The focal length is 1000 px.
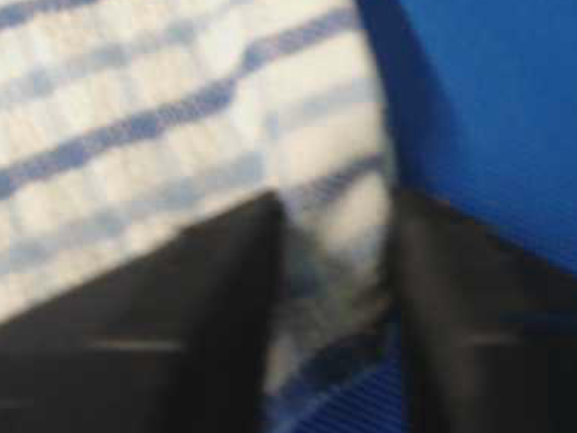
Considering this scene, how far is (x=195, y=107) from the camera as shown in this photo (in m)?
0.174

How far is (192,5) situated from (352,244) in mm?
51

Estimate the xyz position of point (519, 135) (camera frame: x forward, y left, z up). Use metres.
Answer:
(0.166, -0.039, 0.014)

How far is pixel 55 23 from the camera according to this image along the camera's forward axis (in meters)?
0.175

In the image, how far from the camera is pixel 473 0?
6.71 inches

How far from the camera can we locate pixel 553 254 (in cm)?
16.2

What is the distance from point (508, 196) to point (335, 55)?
0.038m

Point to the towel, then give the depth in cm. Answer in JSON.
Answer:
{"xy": [63, 39], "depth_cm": 17.5}

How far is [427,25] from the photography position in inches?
6.65

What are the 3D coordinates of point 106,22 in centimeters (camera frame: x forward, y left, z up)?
(17.6, 3.2, 3.4)

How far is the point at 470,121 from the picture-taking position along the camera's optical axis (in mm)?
166

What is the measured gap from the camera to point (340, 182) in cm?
16.6

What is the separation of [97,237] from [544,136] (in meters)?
0.078

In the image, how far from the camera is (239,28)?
173 millimetres

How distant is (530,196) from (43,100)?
0.085 m
